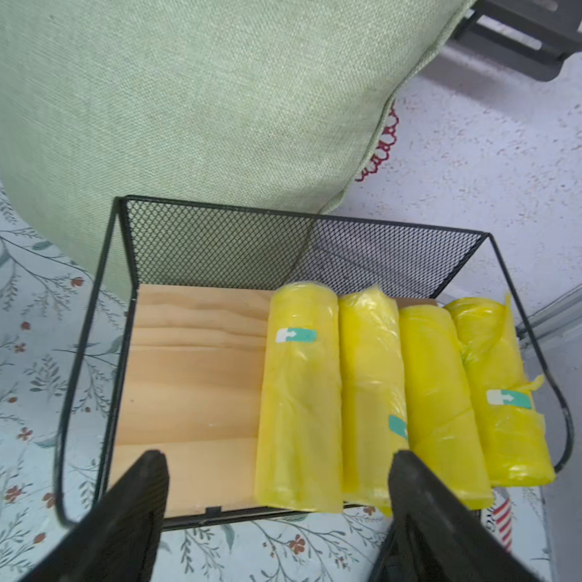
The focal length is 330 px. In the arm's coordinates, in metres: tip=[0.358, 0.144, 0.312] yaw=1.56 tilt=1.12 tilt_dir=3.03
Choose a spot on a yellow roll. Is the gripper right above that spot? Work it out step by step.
Yellow roll: at (299, 455)
Spot straight below the gripper: (232, 511)
Gap right in the picture ≈ 0.031 m
Gap up in the picture ≈ 0.022 m
Picture right, in the arm's axes = (cos(yaw), sin(yaw)) = (cos(1.56), sin(1.56)) = (0.011, 1.000)
Picture up, in the arm's axes = (-sin(yaw), cos(yaw)) = (-1.000, 0.011)
Move = gap right × picture right + gap up × picture up = 0.031 × (0.011, 1.000) + 0.022 × (-1.000, 0.011) = (-0.022, 0.031) m
Goal = tip + move = (0.358, 0.144) + (-0.022, 0.031) = (0.336, 0.175) m
Length of the move = √((-0.022)² + 0.031²) = 0.038 m
Lined up (within 0.02 m)? 0.038 ≥ 0.02, so no
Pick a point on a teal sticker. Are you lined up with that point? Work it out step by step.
Teal sticker: at (499, 396)
Spot straight below the gripper: (232, 511)
Gap right in the picture ≈ 0.180 m
Gap up in the picture ≈ 0.065 m
Picture right, in the arm's axes = (cos(yaw), sin(yaw)) = (cos(1.56), sin(1.56)) = (0.011, 1.000)
Picture up, in the arm's axes = (-sin(yaw), cos(yaw)) = (-1.000, 0.011)
Move = gap right × picture right + gap up × picture up = 0.180 × (0.011, 1.000) + 0.065 × (-1.000, 0.011) = (-0.063, 0.181) m
Goal = tip + move = (0.358, 0.144) + (-0.063, 0.181) = (0.295, 0.325) m
Length of the move = √((-0.063)² + 0.181²) = 0.192 m
Lined up (within 0.02 m)? 0.192 ≥ 0.02, so no
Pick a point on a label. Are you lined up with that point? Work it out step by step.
Label: at (289, 334)
Spot straight below the gripper: (232, 511)
Gap right in the picture ≈ 0.026 m
Gap up in the picture ≈ 0.094 m
Picture right, in the arm's axes = (cos(yaw), sin(yaw)) = (cos(1.56), sin(1.56)) = (0.011, 1.000)
Picture up, in the arm's axes = (-sin(yaw), cos(yaw)) = (-1.000, 0.011)
Move = gap right × picture right + gap up × picture up = 0.026 × (0.011, 1.000) + 0.094 × (-1.000, 0.011) = (-0.094, 0.027) m
Goal = tip + move = (0.358, 0.144) + (-0.094, 0.027) = (0.264, 0.171) m
Length of the move = √((-0.094)² + 0.027²) = 0.098 m
Lined up (within 0.02 m)? 0.098 ≥ 0.02, so no
